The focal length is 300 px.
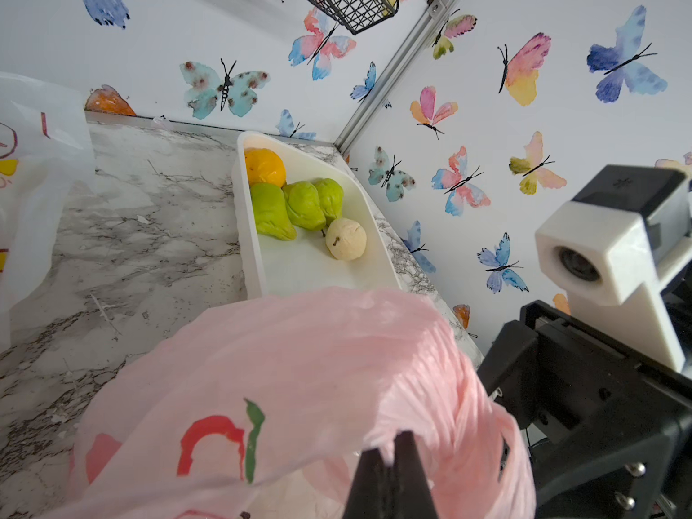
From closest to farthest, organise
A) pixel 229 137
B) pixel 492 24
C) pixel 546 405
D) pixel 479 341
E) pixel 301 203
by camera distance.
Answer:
pixel 546 405
pixel 301 203
pixel 229 137
pixel 492 24
pixel 479 341

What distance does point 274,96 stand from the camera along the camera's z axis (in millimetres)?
610

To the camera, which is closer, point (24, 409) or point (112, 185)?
point (24, 409)

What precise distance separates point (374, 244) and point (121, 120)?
394 millimetres

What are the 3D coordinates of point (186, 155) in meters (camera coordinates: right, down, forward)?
(-0.232, -0.144, 0.483)

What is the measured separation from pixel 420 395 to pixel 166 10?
517mm

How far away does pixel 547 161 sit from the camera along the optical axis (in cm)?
60.7

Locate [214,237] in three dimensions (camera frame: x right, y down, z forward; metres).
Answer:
(-0.172, -0.027, 0.430)

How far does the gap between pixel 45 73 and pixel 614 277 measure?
0.557 m

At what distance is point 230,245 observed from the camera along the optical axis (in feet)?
1.435

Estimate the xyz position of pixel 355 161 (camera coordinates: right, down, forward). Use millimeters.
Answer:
(33, -263, 882)

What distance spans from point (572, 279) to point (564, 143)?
64.4 cm

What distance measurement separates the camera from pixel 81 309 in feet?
0.986

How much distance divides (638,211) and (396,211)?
2.500 ft

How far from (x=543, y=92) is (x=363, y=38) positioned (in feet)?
1.257

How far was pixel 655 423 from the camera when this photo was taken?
97mm

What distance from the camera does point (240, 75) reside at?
0.535m

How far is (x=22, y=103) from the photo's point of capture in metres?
0.329

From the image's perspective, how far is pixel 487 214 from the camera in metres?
0.700

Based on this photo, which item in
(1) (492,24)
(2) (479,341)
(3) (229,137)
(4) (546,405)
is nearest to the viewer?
(4) (546,405)

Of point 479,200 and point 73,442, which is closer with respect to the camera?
point 73,442

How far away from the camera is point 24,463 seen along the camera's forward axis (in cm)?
23.2

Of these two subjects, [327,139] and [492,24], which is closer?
[492,24]
